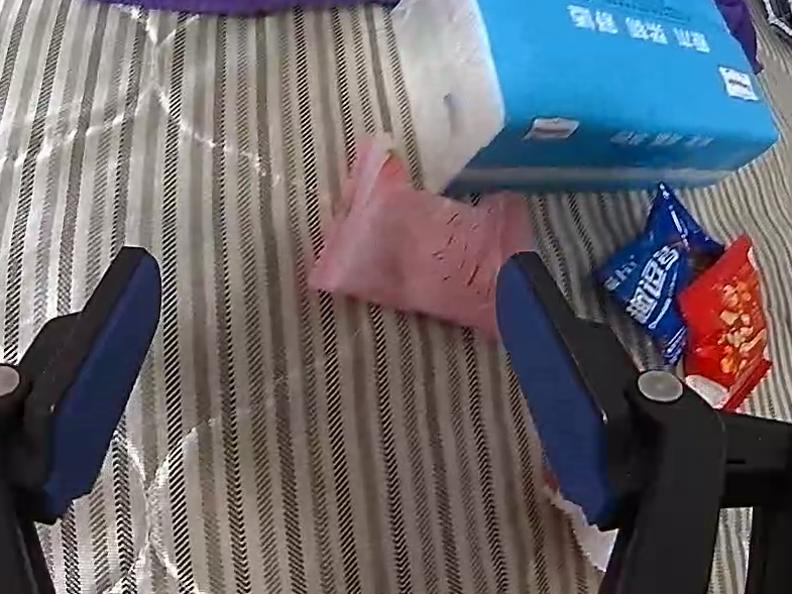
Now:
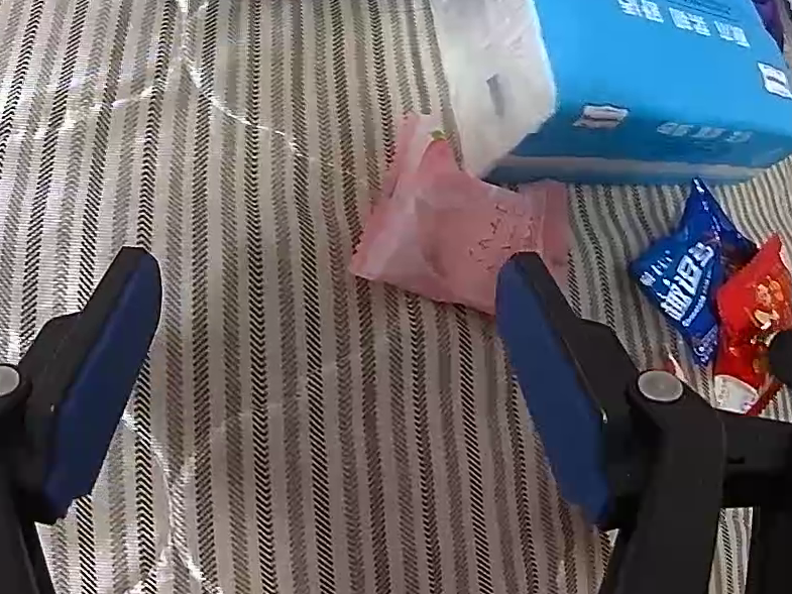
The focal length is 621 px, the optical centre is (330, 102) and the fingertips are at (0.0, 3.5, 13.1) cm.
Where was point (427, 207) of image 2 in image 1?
[383, 222]
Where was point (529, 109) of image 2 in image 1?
[481, 124]
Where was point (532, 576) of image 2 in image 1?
[501, 573]
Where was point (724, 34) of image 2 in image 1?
[683, 41]
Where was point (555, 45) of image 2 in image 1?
[505, 62]
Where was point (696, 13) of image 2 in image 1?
[654, 22]
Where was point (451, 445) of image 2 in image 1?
[416, 447]
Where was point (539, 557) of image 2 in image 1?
[508, 555]
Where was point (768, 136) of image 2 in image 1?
[730, 140]
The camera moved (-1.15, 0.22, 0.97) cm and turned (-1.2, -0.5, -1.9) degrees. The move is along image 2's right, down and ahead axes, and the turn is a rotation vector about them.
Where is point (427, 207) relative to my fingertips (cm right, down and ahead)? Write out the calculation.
Match in image 1: (383, 222)
Lens distortion: small
With the camera's turn undone = (383, 222) rotated by (1.2, 0.5, 1.9) degrees = (384, 210)
Disparity in x = 384 - 427 = -43 px
Pixels from centre = 384 - 330 = 54 px
Depth = (focal length * move right - pixels from centre * move ahead) / disparity = (621 * (-1.15) - 54 * 0.97) / (-43) = (-714.15 - 52.38) / (-43) = -766.53 / (-43) = 17.8 cm
Right of the camera = (x - centre x) * depth / focal length = (427 - 330) * 17.8 / 621 = 2.8 cm
Down from the camera = (y - centre y) * depth / focal length = (207 - 102) * 17.8 / 621 = 3.0 cm
From the fingertips = (right, down, depth) - fingertips = (2.8, 3.0, 17.8) - (0.0, 3.5, 13.1) = (2.8, -0.5, 4.7) cm
If I closed now, would that point be between the fingertips? no
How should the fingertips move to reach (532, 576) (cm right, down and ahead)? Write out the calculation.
Match in image 1: (501, 573)
Lens distortion: too large to triangulate
Estimated depth ~ 14.2 cm
Right of the camera ~ 6.2 cm
Down from the camera ~ 14.6 cm
From the fingertips = (right, down, depth) - fingertips = (6.2, 14.6, 14.2) - (0.0, 3.5, 13.1) = (6.2, 11.1, 1.1) cm
If I closed now, would that point be between the fingertips? no
